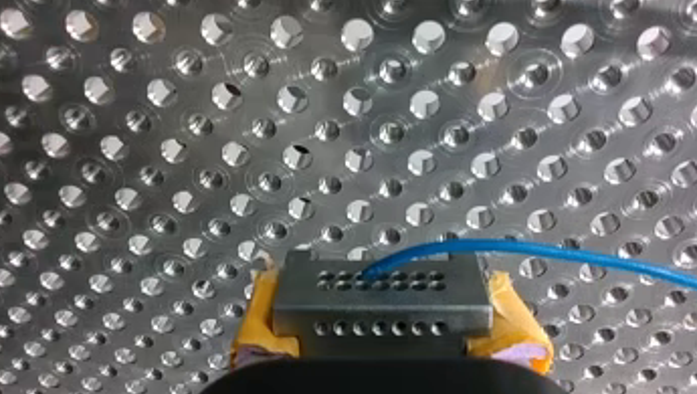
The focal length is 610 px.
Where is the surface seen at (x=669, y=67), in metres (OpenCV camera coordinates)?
(0.088, -0.035, 0.165)

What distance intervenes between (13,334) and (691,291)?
0.869 ft

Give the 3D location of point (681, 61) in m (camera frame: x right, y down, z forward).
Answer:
(0.091, -0.037, 0.164)

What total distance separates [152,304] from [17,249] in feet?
0.173

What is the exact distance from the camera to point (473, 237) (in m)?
0.204

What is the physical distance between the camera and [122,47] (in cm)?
18.2

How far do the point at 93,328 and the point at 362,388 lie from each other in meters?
0.207

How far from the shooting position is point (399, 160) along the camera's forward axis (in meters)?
0.191

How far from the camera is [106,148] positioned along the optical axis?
202mm

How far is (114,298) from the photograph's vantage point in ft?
0.790

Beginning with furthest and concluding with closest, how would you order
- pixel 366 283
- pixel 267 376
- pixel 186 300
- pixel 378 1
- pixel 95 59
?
pixel 186 300 → pixel 95 59 → pixel 378 1 → pixel 366 283 → pixel 267 376

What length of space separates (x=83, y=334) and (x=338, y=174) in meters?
0.136

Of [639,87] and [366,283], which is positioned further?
[639,87]

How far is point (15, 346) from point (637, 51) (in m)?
0.263

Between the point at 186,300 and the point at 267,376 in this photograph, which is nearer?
the point at 267,376

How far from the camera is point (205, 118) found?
192 millimetres

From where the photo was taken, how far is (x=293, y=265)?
4.99 inches

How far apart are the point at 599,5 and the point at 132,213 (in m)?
0.162

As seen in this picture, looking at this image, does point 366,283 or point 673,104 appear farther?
point 673,104

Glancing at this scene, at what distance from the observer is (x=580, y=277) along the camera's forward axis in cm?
20.8

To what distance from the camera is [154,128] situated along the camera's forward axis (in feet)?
0.642

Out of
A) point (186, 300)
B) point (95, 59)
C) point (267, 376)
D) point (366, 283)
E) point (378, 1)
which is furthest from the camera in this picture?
point (186, 300)

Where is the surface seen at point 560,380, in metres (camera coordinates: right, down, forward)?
(0.085, 0.073, 0.240)
